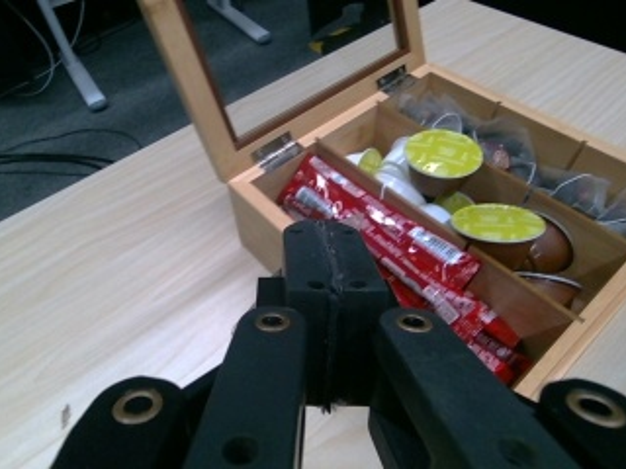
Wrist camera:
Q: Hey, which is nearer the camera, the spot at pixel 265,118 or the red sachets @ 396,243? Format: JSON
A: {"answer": "red sachets @ 396,243"}
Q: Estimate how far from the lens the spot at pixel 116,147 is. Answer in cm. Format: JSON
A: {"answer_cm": 146.4}
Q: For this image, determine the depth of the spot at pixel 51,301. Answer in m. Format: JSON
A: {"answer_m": 0.334}
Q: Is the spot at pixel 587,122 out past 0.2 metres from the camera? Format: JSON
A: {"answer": true}
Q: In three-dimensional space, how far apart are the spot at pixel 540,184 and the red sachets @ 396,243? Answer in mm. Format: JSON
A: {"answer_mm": 158}
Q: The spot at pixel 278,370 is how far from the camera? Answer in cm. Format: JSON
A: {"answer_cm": 6.1}
